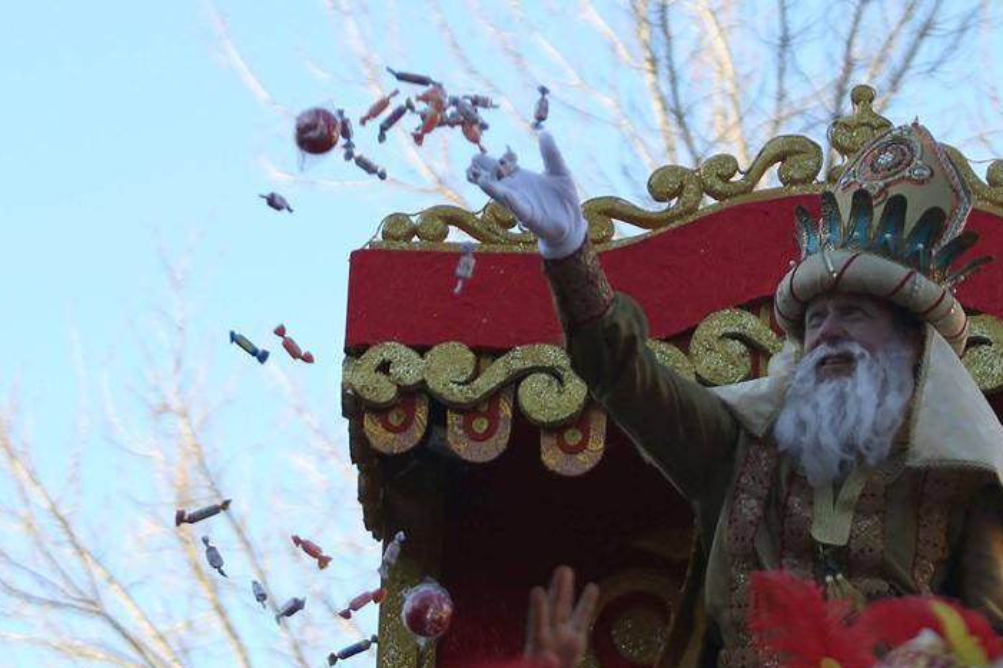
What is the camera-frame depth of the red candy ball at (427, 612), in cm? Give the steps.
Edges: (426, 579), (426, 646)
True span across the view: about 15.3 cm
Apparent span = 646 - 579 = 67 px
Focal length: about 5720 px
Distance = focal length * true span / apparent span = 5720 * 15.3 / 67 = 1306.2 cm
